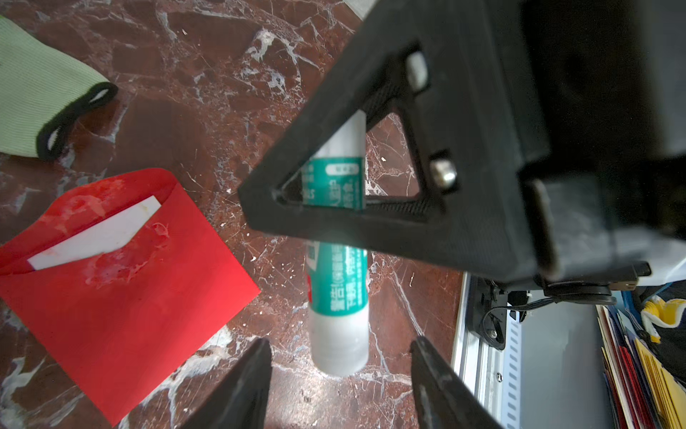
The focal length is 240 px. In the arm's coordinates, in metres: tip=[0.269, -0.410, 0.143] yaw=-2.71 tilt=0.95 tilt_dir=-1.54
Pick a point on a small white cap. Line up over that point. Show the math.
Small white cap: at (339, 334)
Where the gripper would land: (341, 349)
Gap right in the image ≈ -0.007 m
Gap up in the image ≈ 0.006 m
Image right, in the arm's axes = (cos(yaw), sin(yaw)) = (cos(-2.71), sin(-2.71)) = (-0.908, -0.418)
Image up, in the arm's axes = (-sin(yaw), cos(yaw)) = (0.418, -0.908)
Move = gap right * image right + gap up * image up = -0.007 * (-0.908, -0.418) + 0.006 * (0.418, -0.908) = (0.009, -0.003) m
New position = tip + move = (0.269, -0.410) + (0.009, -0.003) = (0.278, -0.413) m
Distance to move = sqrt(0.009^2 + (-0.003)^2) = 0.009 m
Already lined up (within 0.02 m)? 0.009 < 0.02, so yes
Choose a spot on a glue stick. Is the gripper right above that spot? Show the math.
Glue stick: at (334, 170)
Where the gripper would land: (341, 349)
Gap right in the image ≈ -0.020 m
Gap up in the image ≈ 0.051 m
Image right, in the arm's axes = (cos(yaw), sin(yaw)) = (cos(-2.71), sin(-2.71)) = (-0.908, -0.418)
Image up, in the arm's axes = (-sin(yaw), cos(yaw)) = (0.418, -0.908)
Move = gap right * image right + gap up * image up = -0.020 * (-0.908, -0.418) + 0.051 * (0.418, -0.908) = (0.039, -0.038) m
New position = tip + move = (0.269, -0.410) + (0.039, -0.038) = (0.308, -0.448) m
Distance to move = sqrt(0.039^2 + (-0.038)^2) = 0.054 m
Lined up (within 0.02 m)? 0.054 >= 0.02, so no
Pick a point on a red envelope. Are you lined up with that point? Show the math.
Red envelope: at (125, 310)
Where the gripper would land: (341, 349)
Gap right in the image ≈ -0.097 m
Gap up in the image ≈ 0.015 m
Image right, in the arm's axes = (cos(yaw), sin(yaw)) = (cos(-2.71), sin(-2.71)) = (-0.908, -0.418)
Image up, in the arm's axes = (-sin(yaw), cos(yaw)) = (0.418, -0.908)
Move = gap right * image right + gap up * image up = -0.097 * (-0.908, -0.418) + 0.015 * (0.418, -0.908) = (0.094, 0.027) m
New position = tip + move = (0.269, -0.410) + (0.094, 0.027) = (0.363, -0.383) m
Distance to move = sqrt(0.094^2 + 0.027^2) = 0.098 m
Lined up (within 0.02 m)? 0.098 >= 0.02, so no
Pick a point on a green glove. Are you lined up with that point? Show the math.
Green glove: at (68, 82)
Where the gripper would land: (341, 349)
Gap right in the image ≈ -0.162 m
Gap up in the image ≈ 0.159 m
Image right, in the arm's axes = (cos(yaw), sin(yaw)) = (cos(-2.71), sin(-2.71)) = (-0.908, -0.418)
Image up, in the arm's axes = (-sin(yaw), cos(yaw)) = (0.418, -0.908)
Move = gap right * image right + gap up * image up = -0.162 * (-0.908, -0.418) + 0.159 * (0.418, -0.908) = (0.214, -0.077) m
New position = tip + move = (0.269, -0.410) + (0.214, -0.077) = (0.483, -0.487) m
Distance to move = sqrt(0.214^2 + (-0.077)^2) = 0.227 m
Lined up (within 0.02 m)? 0.227 >= 0.02, so no
